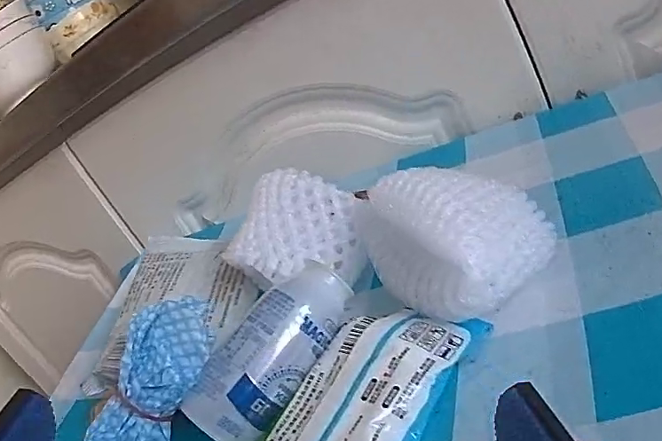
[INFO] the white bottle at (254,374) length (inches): 3.7
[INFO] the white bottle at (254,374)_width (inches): 1.5
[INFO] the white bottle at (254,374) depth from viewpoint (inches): 9.2
